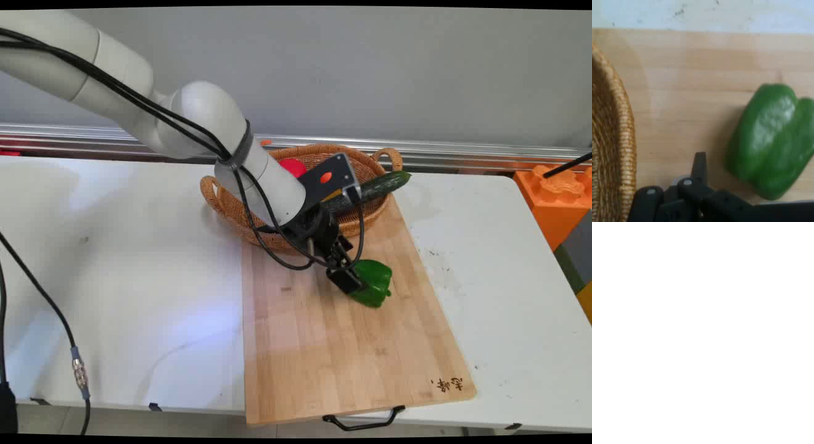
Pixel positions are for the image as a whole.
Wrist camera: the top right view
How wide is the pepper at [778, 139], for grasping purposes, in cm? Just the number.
6.1
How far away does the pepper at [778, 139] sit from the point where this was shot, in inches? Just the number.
8.3
